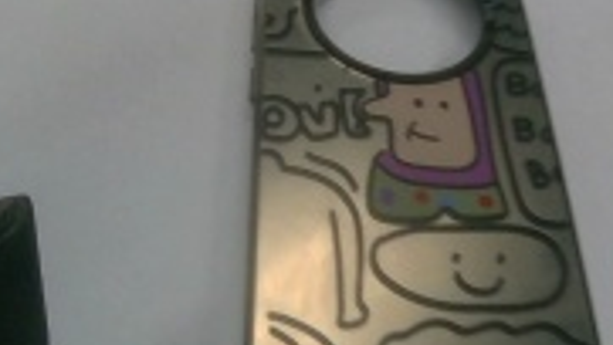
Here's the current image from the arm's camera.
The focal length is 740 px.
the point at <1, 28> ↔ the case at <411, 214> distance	0.129 meters
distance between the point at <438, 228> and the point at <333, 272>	0.028 meters
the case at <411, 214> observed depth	0.175 meters
